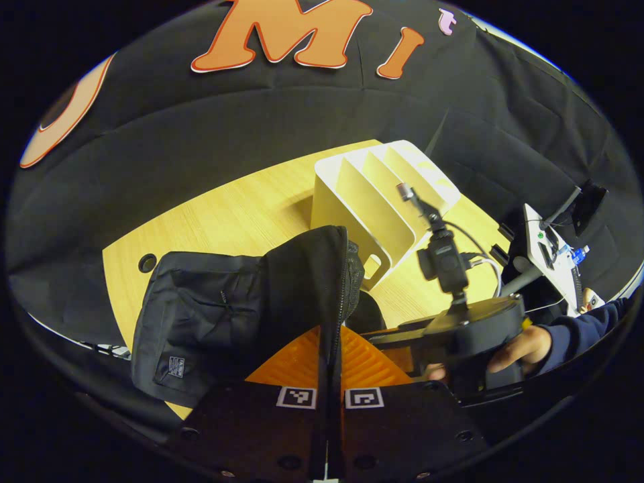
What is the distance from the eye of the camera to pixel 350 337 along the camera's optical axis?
0.12 meters

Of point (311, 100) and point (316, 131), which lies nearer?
point (311, 100)

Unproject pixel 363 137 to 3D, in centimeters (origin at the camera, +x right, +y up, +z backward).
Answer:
(18.6, 52.6, -84.3)

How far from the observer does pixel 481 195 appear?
41.40 inches

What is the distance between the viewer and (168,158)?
1.214 ft

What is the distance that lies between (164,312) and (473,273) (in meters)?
0.78

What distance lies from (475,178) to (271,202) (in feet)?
3.90

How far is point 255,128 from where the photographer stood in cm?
47.8

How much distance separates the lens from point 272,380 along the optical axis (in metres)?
0.07

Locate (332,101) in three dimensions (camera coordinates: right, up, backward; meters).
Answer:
(0.031, 0.496, -0.537)

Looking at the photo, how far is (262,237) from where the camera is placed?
0.51 m

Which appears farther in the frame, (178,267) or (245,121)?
(245,121)

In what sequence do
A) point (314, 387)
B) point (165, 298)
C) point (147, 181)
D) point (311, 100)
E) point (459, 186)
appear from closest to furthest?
point (314, 387) < point (165, 298) < point (147, 181) < point (311, 100) < point (459, 186)

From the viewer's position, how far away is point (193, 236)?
0.47 meters

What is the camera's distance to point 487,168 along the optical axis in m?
0.89

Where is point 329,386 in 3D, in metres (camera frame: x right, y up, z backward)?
(0.003, -0.070, -0.072)

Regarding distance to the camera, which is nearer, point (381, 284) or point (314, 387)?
point (314, 387)

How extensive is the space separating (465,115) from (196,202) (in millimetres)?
1358

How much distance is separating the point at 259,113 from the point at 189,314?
53.3cm

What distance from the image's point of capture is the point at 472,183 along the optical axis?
3.406 ft

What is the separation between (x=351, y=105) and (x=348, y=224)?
543 millimetres

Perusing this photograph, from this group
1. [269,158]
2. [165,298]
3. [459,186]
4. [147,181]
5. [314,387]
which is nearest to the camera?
[314,387]

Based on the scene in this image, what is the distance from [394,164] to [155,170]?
24.36 inches
